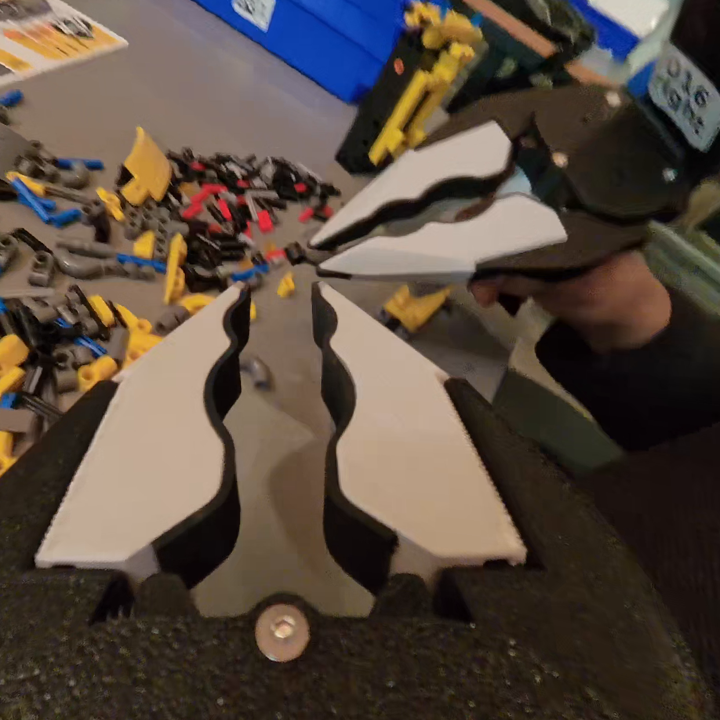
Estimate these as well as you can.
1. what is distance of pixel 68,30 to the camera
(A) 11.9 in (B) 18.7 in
A
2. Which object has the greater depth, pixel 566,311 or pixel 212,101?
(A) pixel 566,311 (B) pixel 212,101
B
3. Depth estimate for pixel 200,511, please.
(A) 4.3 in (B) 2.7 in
B
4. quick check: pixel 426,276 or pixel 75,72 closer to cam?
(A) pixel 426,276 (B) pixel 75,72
A
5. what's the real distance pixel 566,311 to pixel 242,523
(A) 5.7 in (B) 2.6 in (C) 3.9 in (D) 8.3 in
D
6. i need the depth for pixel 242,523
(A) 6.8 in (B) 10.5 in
A
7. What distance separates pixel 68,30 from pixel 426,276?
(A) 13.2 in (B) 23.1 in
A
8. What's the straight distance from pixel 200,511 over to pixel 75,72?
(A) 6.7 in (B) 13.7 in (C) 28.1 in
B
